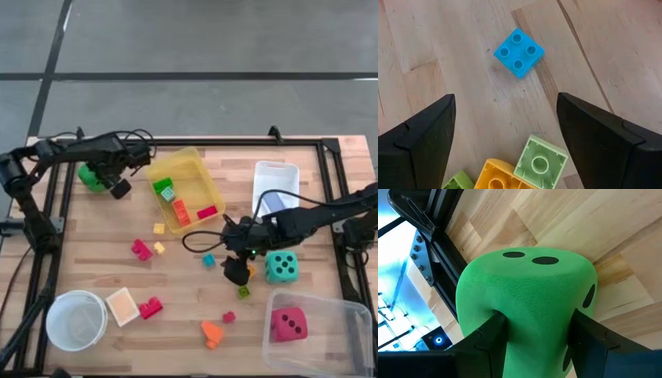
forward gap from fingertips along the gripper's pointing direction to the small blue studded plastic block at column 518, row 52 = 0.082 metres
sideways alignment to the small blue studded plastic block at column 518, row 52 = 0.014 metres right
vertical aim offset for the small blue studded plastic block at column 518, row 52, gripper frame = 0.004 metres up
